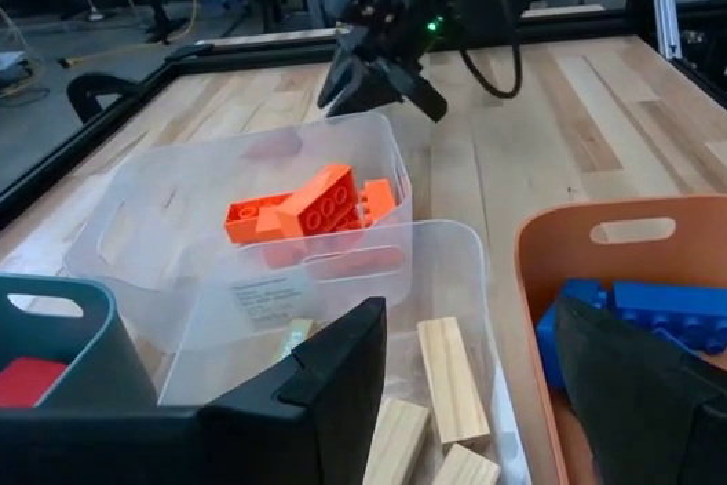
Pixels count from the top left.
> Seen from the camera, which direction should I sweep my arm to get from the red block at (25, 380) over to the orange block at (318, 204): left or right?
right
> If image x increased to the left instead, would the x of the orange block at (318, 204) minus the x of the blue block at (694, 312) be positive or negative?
positive
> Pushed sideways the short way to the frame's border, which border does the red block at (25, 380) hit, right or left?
left
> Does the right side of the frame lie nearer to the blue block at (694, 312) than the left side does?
yes
